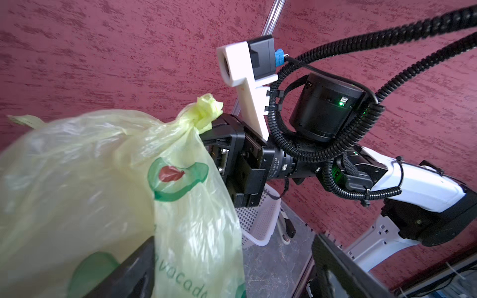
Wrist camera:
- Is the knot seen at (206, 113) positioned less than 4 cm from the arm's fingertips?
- no
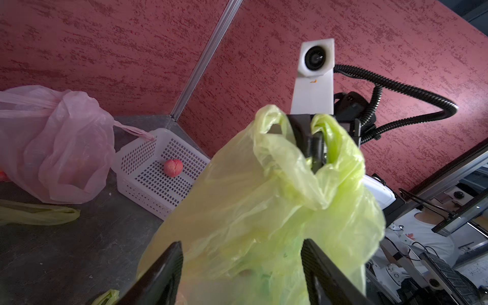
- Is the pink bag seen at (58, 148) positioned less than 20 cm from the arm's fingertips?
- no
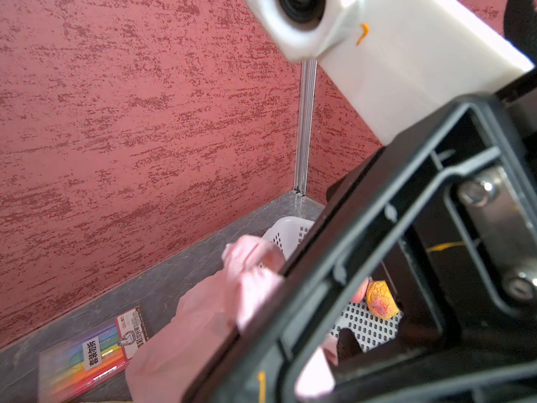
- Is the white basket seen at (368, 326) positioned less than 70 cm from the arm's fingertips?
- yes
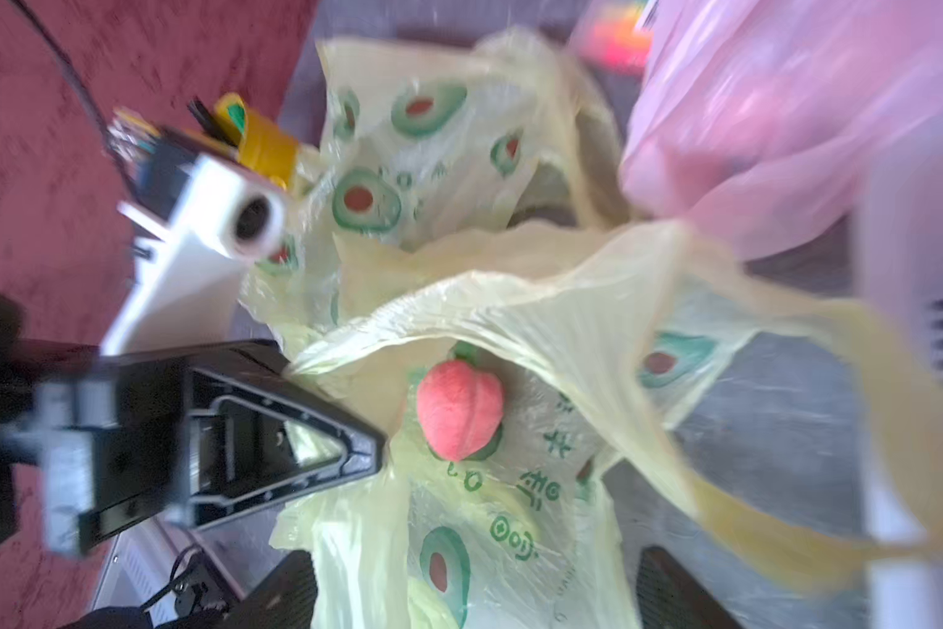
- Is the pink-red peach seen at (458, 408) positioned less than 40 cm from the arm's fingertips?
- yes
